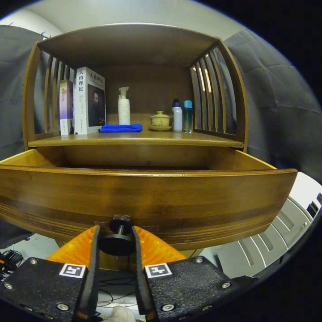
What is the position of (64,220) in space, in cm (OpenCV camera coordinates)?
(-11.7, 8.9, 14.1)

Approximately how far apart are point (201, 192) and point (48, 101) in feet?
1.591

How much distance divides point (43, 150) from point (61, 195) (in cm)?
24.9

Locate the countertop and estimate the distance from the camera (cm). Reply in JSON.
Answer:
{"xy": [138, 139], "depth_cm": 28.7}

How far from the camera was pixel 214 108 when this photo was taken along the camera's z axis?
0.451 m

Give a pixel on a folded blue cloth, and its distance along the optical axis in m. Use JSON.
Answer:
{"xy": [121, 128], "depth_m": 0.464}

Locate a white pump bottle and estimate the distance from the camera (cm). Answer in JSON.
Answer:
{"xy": [123, 107], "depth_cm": 49.5}

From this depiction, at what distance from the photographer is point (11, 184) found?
11.7cm

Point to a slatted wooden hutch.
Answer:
(227, 89)

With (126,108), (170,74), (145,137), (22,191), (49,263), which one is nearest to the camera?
(49,263)

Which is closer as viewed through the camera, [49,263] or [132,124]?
[49,263]

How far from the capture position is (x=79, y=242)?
0.089 meters

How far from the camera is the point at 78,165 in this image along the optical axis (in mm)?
404

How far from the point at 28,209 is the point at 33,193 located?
0.039 metres

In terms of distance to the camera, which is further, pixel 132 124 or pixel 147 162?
pixel 132 124

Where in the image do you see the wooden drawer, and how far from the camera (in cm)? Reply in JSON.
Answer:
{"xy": [134, 196], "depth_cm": 14.7}

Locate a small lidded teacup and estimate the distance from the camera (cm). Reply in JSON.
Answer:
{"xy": [160, 120], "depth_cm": 50.5}

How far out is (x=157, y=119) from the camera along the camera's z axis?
1.657 feet

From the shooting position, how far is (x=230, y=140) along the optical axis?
0.354 metres

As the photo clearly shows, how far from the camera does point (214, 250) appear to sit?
0.803 m

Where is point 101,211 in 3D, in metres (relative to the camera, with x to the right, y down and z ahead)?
(-0.064, 0.067, 0.146)

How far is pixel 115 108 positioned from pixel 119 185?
0.553 m

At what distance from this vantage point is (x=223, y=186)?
0.539ft
